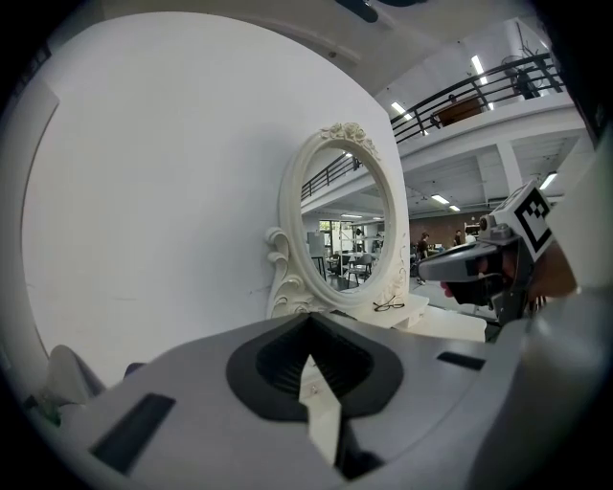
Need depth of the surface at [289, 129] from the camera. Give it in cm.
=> 40
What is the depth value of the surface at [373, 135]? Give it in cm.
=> 59
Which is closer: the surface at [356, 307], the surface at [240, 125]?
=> surface at [240, 125]
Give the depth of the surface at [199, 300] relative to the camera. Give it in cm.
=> 30
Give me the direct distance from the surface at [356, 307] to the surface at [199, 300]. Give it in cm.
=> 50
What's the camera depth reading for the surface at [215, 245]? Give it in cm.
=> 32
